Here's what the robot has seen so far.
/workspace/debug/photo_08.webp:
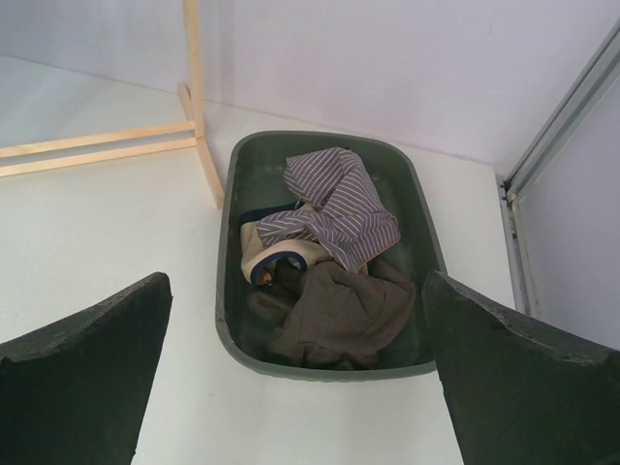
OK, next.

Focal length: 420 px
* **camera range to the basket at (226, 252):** 44.1 cm
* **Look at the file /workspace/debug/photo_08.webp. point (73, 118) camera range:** 63.5 cm
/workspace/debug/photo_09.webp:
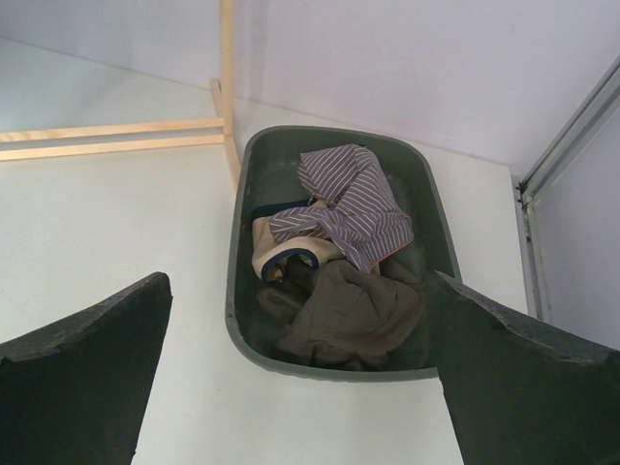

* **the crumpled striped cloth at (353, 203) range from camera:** 47.5 cm
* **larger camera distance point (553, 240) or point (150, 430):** point (553, 240)
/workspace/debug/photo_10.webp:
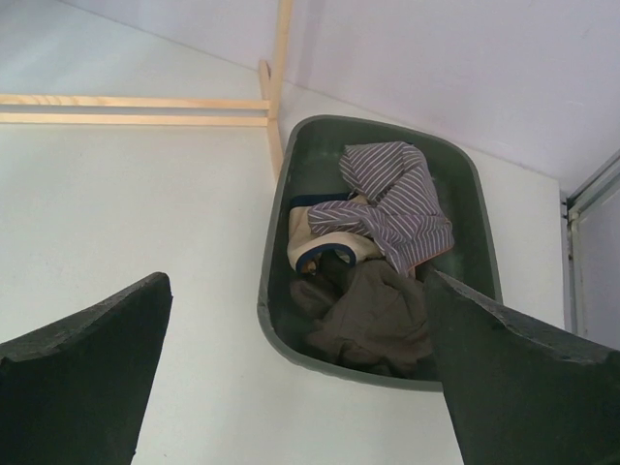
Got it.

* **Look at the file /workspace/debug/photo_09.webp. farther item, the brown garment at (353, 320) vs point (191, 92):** point (191, 92)
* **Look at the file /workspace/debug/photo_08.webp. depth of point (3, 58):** 70.6 cm
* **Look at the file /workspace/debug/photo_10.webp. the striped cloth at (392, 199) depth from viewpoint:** 46.7 cm
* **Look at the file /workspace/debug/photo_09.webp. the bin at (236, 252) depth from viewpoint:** 43.2 cm
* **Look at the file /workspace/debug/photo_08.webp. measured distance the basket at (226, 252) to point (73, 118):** 39.2 cm
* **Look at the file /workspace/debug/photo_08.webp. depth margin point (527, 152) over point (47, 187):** 12.6 cm
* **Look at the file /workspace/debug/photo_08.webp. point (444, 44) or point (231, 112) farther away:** point (231, 112)
